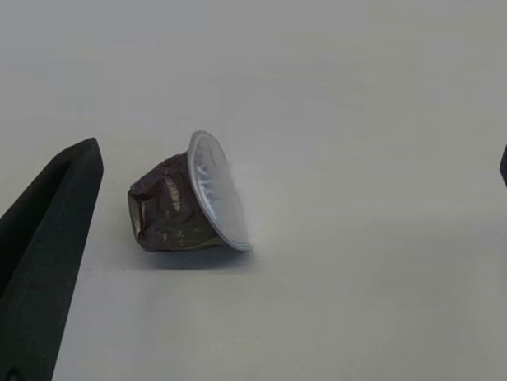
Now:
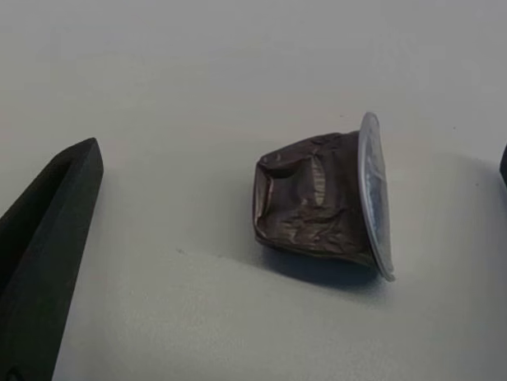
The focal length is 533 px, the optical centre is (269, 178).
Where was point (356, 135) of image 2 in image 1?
[186, 154]
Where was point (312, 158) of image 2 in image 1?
[165, 178]
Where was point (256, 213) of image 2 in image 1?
[136, 230]
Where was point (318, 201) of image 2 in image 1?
[177, 208]
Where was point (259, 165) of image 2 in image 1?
[130, 193]
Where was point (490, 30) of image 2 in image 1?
[298, 29]
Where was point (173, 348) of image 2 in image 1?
[105, 350]
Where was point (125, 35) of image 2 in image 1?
[5, 115]
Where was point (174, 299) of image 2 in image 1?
[97, 313]
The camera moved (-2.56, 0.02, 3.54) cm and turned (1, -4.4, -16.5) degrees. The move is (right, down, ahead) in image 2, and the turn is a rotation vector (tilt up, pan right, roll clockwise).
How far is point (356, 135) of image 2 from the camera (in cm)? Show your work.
Match in image 1: (186, 154)
Lens distortion: small
With the camera's turn undone = (186, 154) rotated by (-1, 4.4, 16.5) degrees = (236, 147)
Shift in x = 236 − 356 = -120 px
Pixels from centre = 236 − 269 = -33 px
Depth = (focal length × move right − pixels from centre × move ahead) ÷ shift = (533 × (-2.56) − (-33) × 3.54) ÷ (-120) = (-1364.48 − (-116.82)) ÷ (-120) = -1247.66 ÷ (-120) = 10.4 cm
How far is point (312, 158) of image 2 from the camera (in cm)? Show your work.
Match in image 1: (165, 178)
Lens distortion: small
With the camera's turn undone = (165, 178) rotated by (-1, 4.4, 16.5) degrees = (209, 164)
Shift in x = 209 − 312 = -103 px
Pixels from centre = 209 − 269 = -60 px
Depth = (focal length × move right − pixels from centre × move ahead) ÷ shift = (533 × (-2.56) − (-60) × 3.54) ÷ (-103) = (-1364.48 − (-212.4)) ÷ (-103) = -1152.08 ÷ (-103) = 11.2 cm
